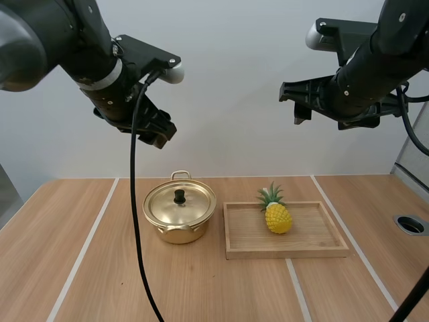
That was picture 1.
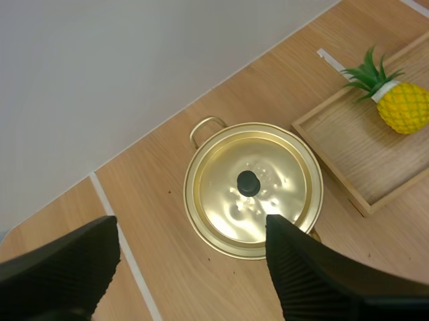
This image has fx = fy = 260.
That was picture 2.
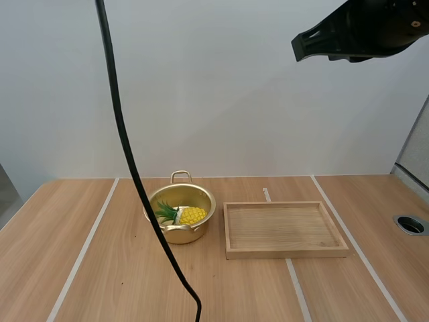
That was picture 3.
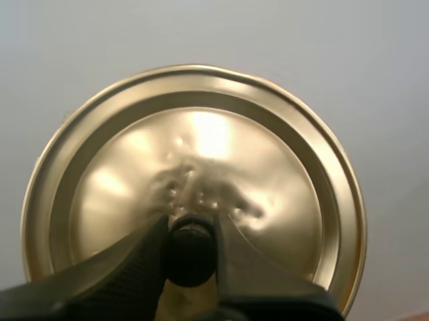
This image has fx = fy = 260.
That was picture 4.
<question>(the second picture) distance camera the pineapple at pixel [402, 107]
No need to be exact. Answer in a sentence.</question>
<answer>Seen from the camera, the pineapple at pixel [402, 107] lies at a depth of 32cm.</answer>
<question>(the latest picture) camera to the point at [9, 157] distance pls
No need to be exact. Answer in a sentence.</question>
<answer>The distance between the lens and the point at [9, 157] is 38cm.</answer>
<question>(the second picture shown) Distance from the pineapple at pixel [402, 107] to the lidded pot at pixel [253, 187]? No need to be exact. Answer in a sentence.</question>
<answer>The distance of the lidded pot at pixel [253, 187] from the pineapple at pixel [402, 107] is about 21cm.</answer>
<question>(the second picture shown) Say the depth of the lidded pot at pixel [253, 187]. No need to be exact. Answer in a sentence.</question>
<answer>The lidded pot at pixel [253, 187] has a depth from the camera of 30cm.</answer>
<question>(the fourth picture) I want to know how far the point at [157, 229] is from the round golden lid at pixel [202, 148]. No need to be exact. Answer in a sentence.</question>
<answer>A string stretched from the point at [157, 229] to the round golden lid at pixel [202, 148] would measure 5cm.</answer>
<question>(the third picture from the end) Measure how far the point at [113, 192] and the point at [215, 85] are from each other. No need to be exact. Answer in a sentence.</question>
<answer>A string stretched from the point at [113, 192] to the point at [215, 85] would measure 26cm.</answer>
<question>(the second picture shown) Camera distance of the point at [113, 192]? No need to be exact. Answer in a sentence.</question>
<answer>The point at [113, 192] lies at roughly 44cm from the camera.</answer>
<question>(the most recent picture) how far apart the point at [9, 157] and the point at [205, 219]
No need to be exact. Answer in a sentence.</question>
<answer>The distance from the point at [9, 157] to the point at [205, 219] is 40cm.</answer>
